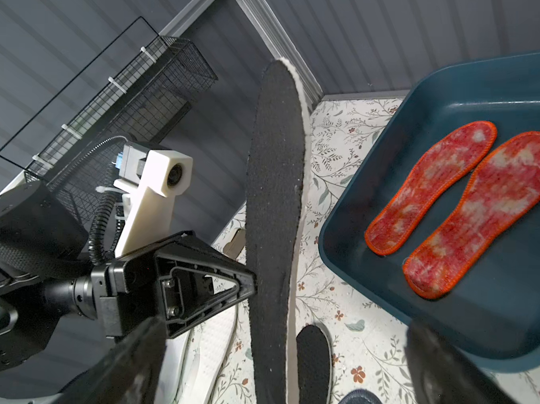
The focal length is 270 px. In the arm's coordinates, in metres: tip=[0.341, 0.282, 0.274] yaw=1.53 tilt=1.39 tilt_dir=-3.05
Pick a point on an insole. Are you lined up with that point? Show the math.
Insole: at (512, 178)
Going straight down, the gripper lands: below the image
Offset right in the image ≈ 0.160 m
Offset up in the image ≈ 0.209 m
Image right, in the arm's axes = (cos(yaw), sin(yaw)) = (cos(1.53), sin(1.53)) = (0.041, 0.999)
Image up, in the arm's axes = (-sin(yaw), cos(yaw)) = (-0.999, 0.041)
Move = offset right × image right + offset up × image up = 0.160 × (0.041, 0.999) + 0.209 × (-0.999, 0.041) = (-0.202, 0.168) m
New position = tip + move = (0.341, 0.282) + (-0.202, 0.168) = (0.139, 0.450) m
Length of the move = √((-0.202)² + 0.168²) = 0.263 m
Lined up (within 0.02 m)? 0.263 ≥ 0.02, so no
